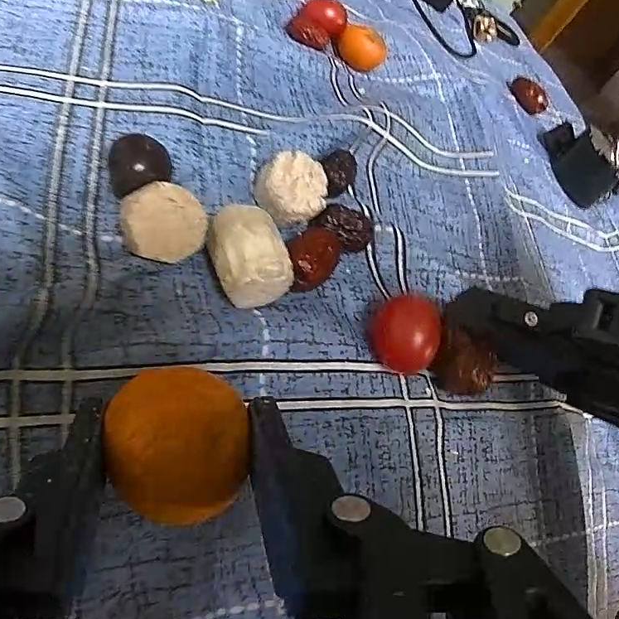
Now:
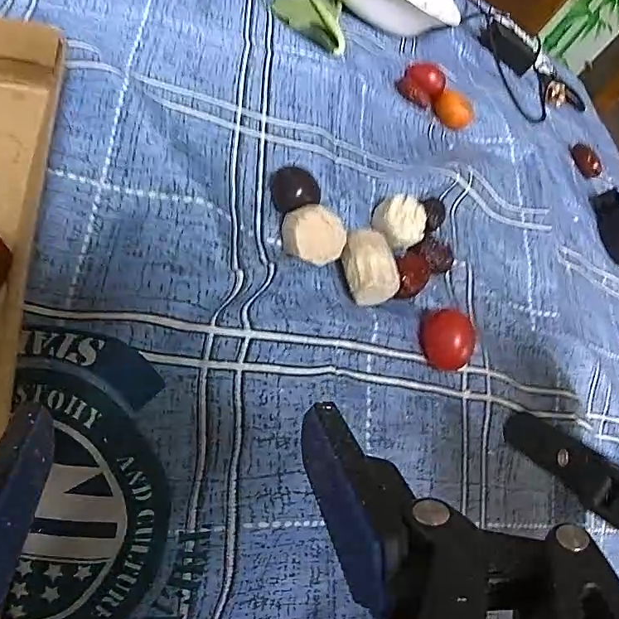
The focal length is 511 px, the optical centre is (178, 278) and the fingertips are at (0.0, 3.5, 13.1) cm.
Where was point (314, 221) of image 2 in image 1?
[156, 205]
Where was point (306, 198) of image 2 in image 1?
[149, 175]
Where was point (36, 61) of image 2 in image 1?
out of view
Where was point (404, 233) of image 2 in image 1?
[298, 202]
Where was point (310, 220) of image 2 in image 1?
[149, 205]
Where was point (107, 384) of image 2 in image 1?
out of view
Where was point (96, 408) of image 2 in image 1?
out of view
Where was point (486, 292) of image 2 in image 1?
[423, 262]
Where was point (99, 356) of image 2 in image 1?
out of view
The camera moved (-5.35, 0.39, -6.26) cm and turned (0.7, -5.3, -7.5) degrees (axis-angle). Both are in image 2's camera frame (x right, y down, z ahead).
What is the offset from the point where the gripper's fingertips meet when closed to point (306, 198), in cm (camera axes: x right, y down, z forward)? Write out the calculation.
Same point in image 1: (149, 175)
Lens distortion: small
Corrected for the turn = (149, 175) rotated by (-0.7, 5.3, 7.5) degrees = (209, 182)
Disparity in x = 209 - 306 = -97 px
Pixels from centre = 209 - 178 = 31 px
Depth = (focal length * move right - pixels from centre * move ahead) / disparity = (511 * (-5.35) - 31 * (-6.26)) / (-97) = (-2733.85 - (-194.06)) / (-97) = -2539.79 / (-97) = 26.2 cm
Right of the camera: about 6.8 cm
Down from the camera: about -4.2 cm
Offset = (right, down, depth) - fingertips = (6.8, -4.2, 26.2) - (0.0, 3.5, 13.1) = (6.8, -7.7, 13.1) cm
If I closed now, would that point be between the fingertips? no
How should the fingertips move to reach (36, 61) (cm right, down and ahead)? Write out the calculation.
Same point in image 1: out of view, so can't triangulate
Estimated depth: about 23.5 cm
Right of the camera: about -7.2 cm
Down from the camera: about -11.0 cm
Offset = (right, down, depth) - fingertips = (-7.2, -11.0, 23.5) - (0.0, 3.5, 13.1) = (-7.2, -14.5, 10.4) cm
If I closed now, would that point be between the fingertips? no
